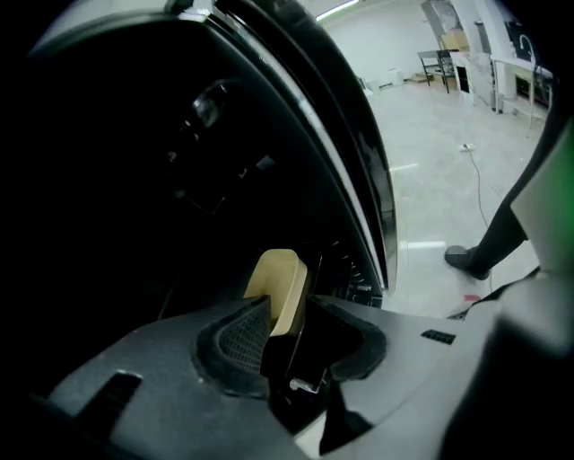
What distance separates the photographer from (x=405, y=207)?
2.767 feet

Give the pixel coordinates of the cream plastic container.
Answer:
[276,275]

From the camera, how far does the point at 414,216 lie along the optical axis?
772 millimetres

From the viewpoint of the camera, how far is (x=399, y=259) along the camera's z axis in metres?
0.717

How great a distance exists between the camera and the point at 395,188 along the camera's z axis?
970 mm

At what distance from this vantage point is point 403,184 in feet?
3.079

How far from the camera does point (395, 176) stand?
100.9cm

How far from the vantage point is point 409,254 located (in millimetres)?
690
